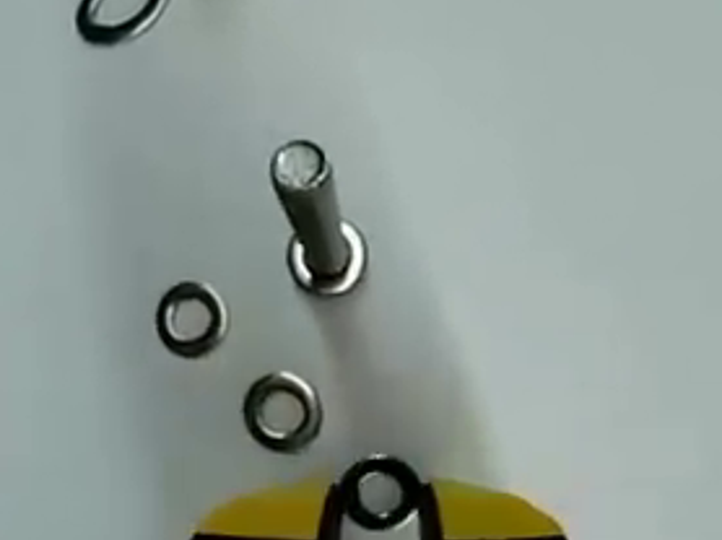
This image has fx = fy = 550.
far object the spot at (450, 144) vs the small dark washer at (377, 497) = spot at (450, 144)
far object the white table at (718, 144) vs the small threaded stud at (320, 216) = white table
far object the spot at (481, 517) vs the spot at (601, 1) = spot at (601, 1)
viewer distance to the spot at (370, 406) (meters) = 0.131
